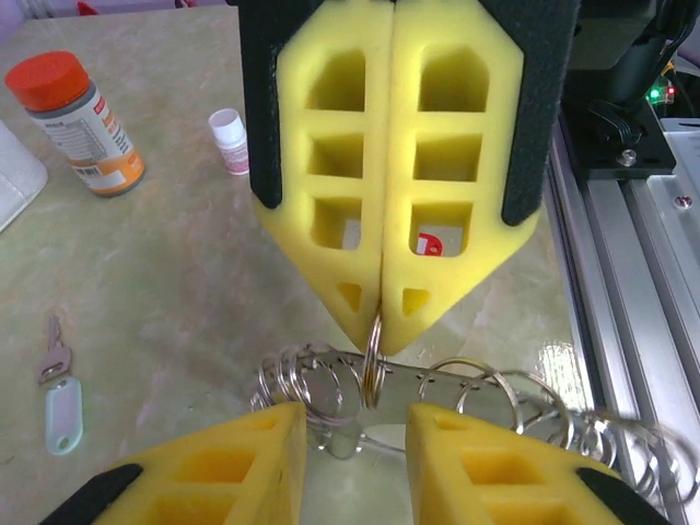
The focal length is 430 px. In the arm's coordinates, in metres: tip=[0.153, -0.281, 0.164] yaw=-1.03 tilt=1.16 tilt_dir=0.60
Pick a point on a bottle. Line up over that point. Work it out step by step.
Bottle: at (51, 84)
Going straight down, the gripper lands at: (395, 502)
Gap right in the image ≈ -0.229 m
Gap up in the image ≈ 0.247 m
Image right, in the arm's axes = (cos(yaw), sin(yaw)) = (cos(-1.03), sin(-1.03)) = (0.515, -0.857)
Image up, in the arm's axes = (-sin(yaw), cos(yaw)) = (0.857, 0.515)
Move = gap right × image right + gap up × image up = -0.229 × (0.515, -0.857) + 0.247 × (0.857, 0.515) = (0.094, 0.323) m
New position = tip + move = (0.153, -0.281) + (0.094, 0.323) = (0.247, 0.042) m
Length of the move = √(0.094² + 0.323²) = 0.336 m
Lined up before the move (within 0.02 m)? 0.336 ≥ 0.02, so no
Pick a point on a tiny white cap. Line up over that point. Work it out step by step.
Tiny white cap: at (224, 123)
Going straight down, the gripper lands at: (395, 502)
Gap right in the image ≈ -0.123 m
Gap up in the image ≈ 0.263 m
Image right, in the arm's axes = (cos(yaw), sin(yaw)) = (cos(-1.03), sin(-1.03)) = (0.515, -0.857)
Image up, in the arm's axes = (-sin(yaw), cos(yaw)) = (0.857, 0.515)
Move = gap right × image right + gap up × image up = -0.123 × (0.515, -0.857) + 0.263 × (0.857, 0.515) = (0.162, 0.241) m
New position = tip + move = (0.153, -0.281) + (0.162, 0.241) = (0.315, -0.040) m
Length of the move = √(0.162² + 0.241²) = 0.290 m
Lined up before the move (within 0.02 m)? 0.290 ≥ 0.02, so no
